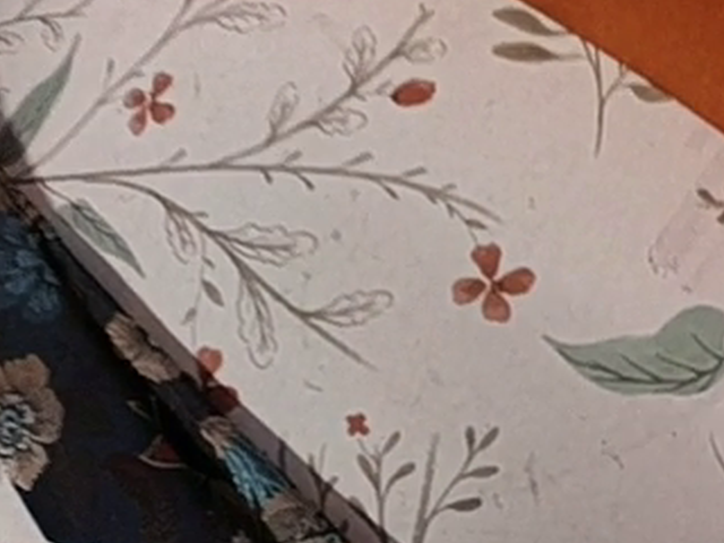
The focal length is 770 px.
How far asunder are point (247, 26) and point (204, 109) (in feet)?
0.065

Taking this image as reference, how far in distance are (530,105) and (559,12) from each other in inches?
0.70

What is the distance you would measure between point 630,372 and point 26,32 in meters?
0.163

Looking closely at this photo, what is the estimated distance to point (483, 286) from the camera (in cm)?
12.3

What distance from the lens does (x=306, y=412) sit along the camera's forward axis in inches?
5.02

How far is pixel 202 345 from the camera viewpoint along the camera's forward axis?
13.8 centimetres

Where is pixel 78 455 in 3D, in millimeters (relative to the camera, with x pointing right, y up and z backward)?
(-49, -30, -124)

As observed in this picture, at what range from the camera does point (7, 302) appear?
141 mm

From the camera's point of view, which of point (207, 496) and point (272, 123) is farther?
point (272, 123)

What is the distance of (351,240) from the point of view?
0.133 m

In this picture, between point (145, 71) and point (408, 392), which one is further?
point (145, 71)

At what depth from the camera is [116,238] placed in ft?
0.495

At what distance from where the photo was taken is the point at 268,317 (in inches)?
5.29

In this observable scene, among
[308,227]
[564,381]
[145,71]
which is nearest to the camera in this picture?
[564,381]

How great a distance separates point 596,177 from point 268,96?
0.064 m

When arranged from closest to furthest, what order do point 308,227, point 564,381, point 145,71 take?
point 564,381
point 308,227
point 145,71

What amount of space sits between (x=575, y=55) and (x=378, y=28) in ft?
0.124

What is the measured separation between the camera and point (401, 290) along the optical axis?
127 mm

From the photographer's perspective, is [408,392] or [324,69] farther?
[324,69]

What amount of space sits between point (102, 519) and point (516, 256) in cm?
8.1

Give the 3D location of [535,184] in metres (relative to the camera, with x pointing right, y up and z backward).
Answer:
(0.028, 0.015, -0.124)

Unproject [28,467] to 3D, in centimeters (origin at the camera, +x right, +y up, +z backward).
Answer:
(-6.0, -3.3, -12.6)

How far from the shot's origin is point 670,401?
108 mm
